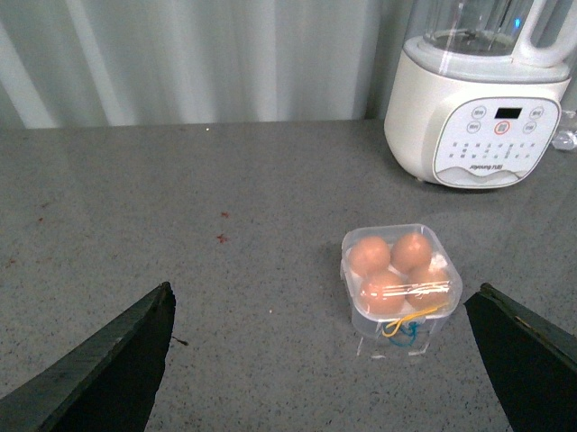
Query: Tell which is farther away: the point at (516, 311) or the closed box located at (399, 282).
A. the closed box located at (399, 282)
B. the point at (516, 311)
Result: A.
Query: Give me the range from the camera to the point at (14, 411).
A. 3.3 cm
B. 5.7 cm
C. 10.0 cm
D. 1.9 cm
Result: B.
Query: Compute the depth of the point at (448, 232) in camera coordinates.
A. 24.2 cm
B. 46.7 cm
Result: B.
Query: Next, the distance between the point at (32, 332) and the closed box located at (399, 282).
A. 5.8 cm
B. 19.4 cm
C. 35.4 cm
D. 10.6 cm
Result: C.
